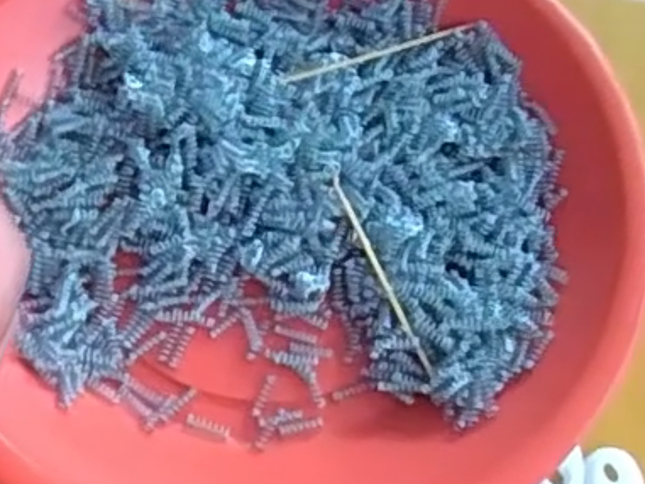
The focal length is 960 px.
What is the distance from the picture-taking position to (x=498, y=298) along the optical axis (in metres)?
0.25

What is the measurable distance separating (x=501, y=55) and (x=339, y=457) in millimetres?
123

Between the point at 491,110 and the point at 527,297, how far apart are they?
55 mm

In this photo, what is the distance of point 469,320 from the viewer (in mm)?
245

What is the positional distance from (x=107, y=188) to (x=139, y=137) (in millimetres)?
18

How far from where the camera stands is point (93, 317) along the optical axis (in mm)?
250

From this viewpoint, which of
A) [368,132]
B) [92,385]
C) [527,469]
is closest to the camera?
[527,469]

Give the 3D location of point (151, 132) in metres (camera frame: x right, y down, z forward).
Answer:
(-0.048, -0.031, 0.268)

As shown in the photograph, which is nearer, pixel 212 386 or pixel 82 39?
pixel 212 386

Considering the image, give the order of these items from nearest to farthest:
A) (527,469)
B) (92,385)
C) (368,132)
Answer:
(527,469), (92,385), (368,132)

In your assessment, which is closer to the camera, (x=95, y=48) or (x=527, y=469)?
(x=527, y=469)

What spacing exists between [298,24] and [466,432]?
130 millimetres

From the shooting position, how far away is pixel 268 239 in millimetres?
257

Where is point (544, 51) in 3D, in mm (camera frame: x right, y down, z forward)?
(62, -54, 271)

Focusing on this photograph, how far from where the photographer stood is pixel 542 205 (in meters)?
0.26

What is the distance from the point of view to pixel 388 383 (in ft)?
0.80

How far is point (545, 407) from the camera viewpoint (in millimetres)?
230

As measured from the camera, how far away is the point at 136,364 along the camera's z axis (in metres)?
0.25

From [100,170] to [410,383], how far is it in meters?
0.10

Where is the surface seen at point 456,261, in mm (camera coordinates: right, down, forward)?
(35, 5, 255)

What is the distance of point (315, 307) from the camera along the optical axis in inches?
10.00

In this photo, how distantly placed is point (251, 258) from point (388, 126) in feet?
0.18

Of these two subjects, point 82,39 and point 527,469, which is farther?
point 82,39
